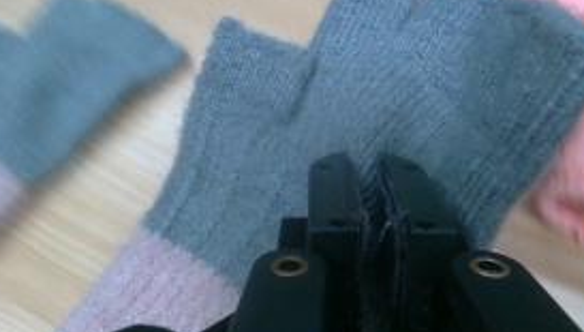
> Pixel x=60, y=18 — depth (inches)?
about 10.3 inches
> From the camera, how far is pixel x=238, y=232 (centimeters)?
about 11.2 centimeters
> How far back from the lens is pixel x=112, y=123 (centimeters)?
about 23.4 centimeters
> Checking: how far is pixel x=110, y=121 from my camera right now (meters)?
about 0.234 meters
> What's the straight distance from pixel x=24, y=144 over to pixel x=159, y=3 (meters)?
about 0.112 meters
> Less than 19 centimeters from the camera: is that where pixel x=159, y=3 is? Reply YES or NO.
NO
